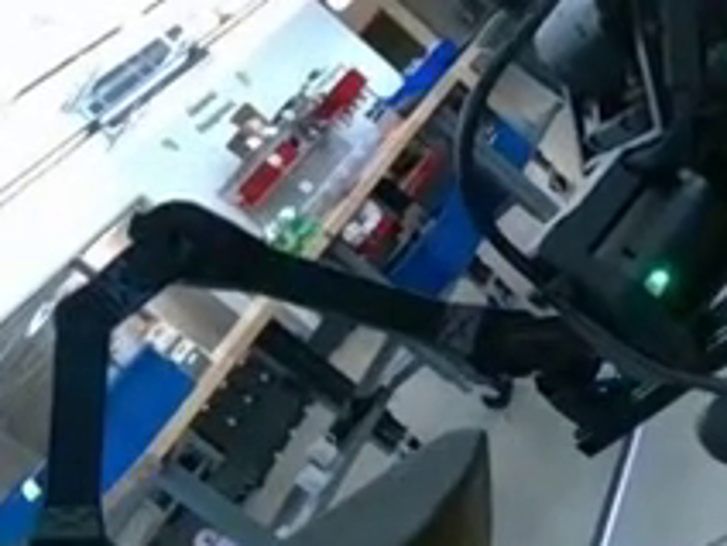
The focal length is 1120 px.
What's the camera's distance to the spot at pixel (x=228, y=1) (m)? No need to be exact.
Approximately 5.7 meters.

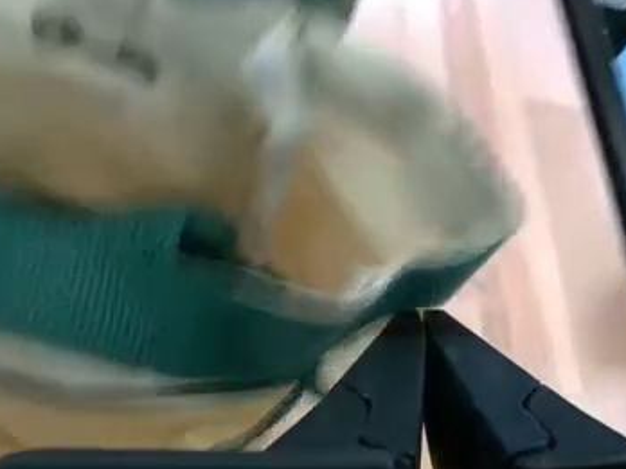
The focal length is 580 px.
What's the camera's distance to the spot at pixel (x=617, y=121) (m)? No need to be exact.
Approximately 0.3 meters.

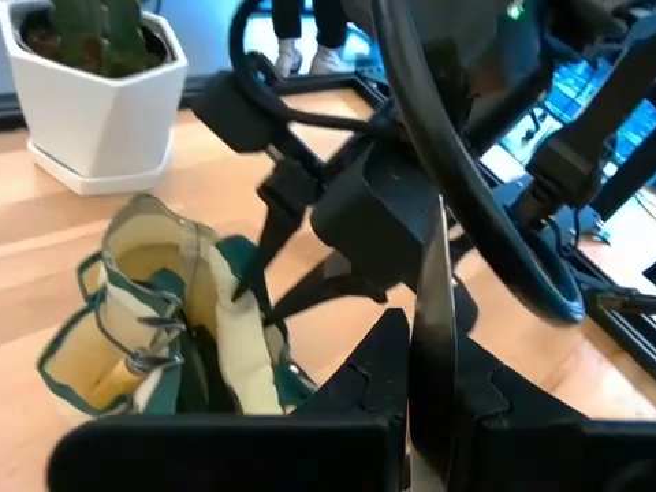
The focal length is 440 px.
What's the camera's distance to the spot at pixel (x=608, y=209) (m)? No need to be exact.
Approximately 1.0 meters.

